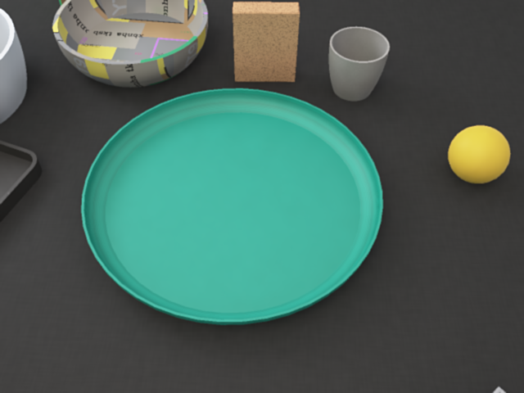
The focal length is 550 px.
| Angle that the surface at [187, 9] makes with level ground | 70 deg |
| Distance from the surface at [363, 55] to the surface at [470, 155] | 13.3 cm |
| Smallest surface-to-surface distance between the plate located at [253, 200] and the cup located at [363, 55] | 3.4 cm |
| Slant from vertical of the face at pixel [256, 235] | 90 deg |
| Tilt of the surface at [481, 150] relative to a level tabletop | 38 deg |
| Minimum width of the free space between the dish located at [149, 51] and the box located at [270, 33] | 2.7 cm |
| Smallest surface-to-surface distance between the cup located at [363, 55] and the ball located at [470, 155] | 7.8 cm |
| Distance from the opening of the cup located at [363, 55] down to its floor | 3.8 cm |
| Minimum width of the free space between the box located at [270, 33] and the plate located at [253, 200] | 2.9 cm |
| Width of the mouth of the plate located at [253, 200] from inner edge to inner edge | 19.3 cm |
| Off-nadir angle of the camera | 39 deg |
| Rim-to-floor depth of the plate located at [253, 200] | 1.3 cm |
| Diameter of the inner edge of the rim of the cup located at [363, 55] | 4.3 cm |
